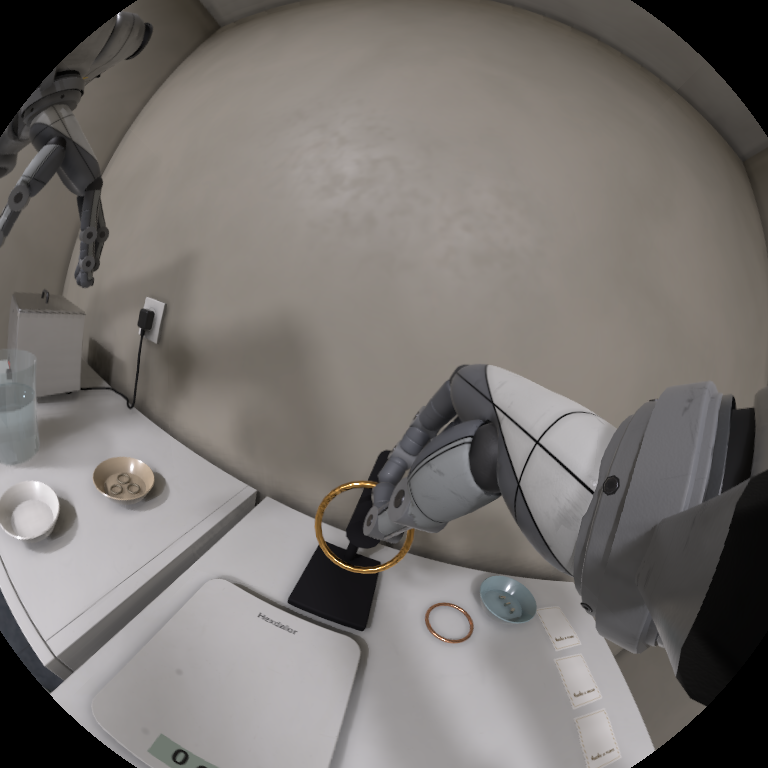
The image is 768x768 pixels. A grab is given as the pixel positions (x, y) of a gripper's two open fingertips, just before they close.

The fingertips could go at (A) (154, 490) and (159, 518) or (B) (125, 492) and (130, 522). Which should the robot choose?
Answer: B

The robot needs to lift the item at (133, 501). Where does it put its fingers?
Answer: [[105, 506], [153, 503]]

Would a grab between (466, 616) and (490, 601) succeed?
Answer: Yes

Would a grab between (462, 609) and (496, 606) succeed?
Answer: Yes

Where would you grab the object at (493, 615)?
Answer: [[466, 602], [507, 635]]

